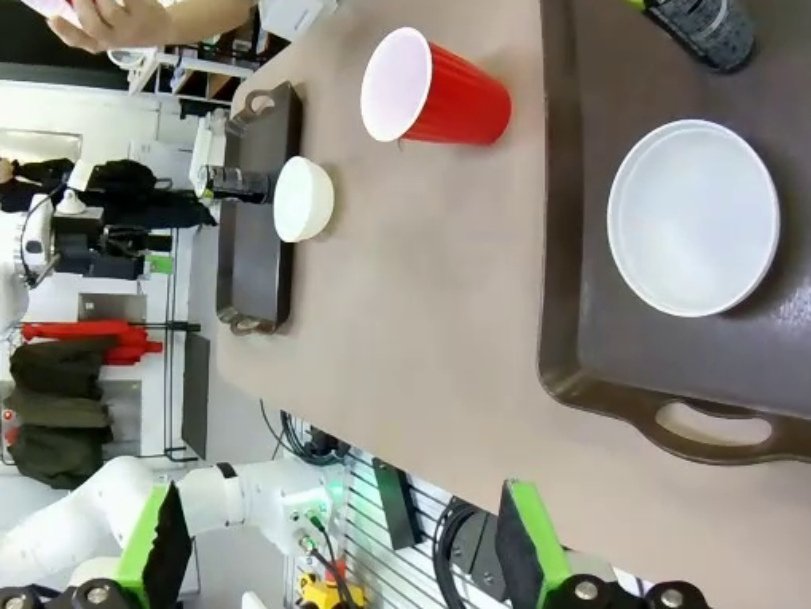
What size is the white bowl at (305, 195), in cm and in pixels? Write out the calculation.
Physical size ≈ 10.4 cm
Edges: (303, 158), (303, 239)
Size in the image = 239 − 158 = 81 px
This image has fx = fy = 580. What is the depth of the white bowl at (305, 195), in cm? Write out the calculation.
Distance from the camera = focal length × physical size ÷ size in the image = 580 × 10.4 ÷ 81 = 74.5 cm
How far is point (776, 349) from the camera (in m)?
0.272
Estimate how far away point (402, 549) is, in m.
0.839
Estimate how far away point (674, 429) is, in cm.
32.5
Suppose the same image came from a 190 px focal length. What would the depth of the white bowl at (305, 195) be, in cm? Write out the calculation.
Distance from the camera = focal length × physical size ÷ size in the image = 190 × 10.4 ÷ 81 = 24.4 cm
